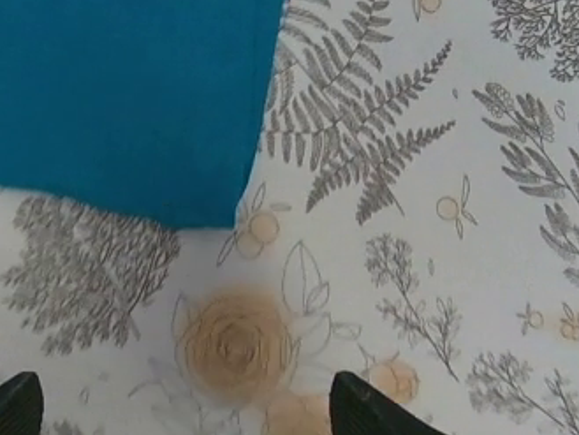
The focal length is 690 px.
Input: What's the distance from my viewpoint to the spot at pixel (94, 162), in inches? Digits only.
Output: 9.3
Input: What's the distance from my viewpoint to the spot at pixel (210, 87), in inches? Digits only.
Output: 9.7
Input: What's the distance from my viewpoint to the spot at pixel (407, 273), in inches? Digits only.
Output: 10.0
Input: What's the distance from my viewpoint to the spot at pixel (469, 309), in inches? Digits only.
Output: 10.2
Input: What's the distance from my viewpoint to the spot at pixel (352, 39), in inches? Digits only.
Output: 10.1
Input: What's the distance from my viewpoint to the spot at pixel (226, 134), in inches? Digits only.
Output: 9.7
